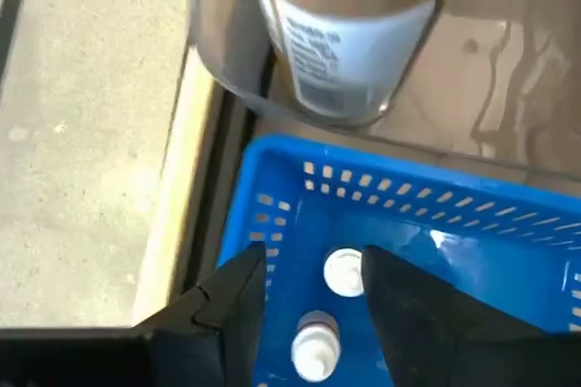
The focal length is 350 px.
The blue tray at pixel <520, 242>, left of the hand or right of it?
right
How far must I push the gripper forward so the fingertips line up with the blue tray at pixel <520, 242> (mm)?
41 mm
